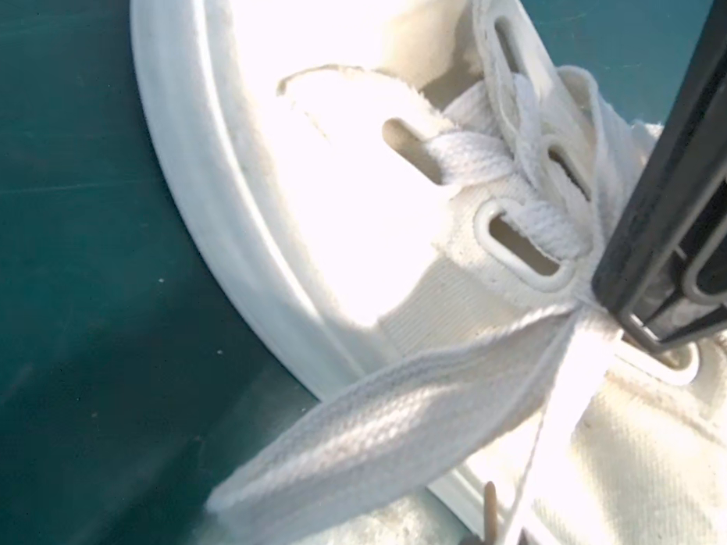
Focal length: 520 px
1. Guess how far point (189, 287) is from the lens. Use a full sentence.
Point (189, 287) has a depth from the camera of 14 cm.
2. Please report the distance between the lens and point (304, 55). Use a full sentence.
Relative to the camera, point (304, 55) sits at a depth of 11 cm.
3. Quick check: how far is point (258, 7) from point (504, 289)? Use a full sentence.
A string stretched from point (258, 7) to point (504, 289) would measure 7 cm.
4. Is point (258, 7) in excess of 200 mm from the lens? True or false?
false
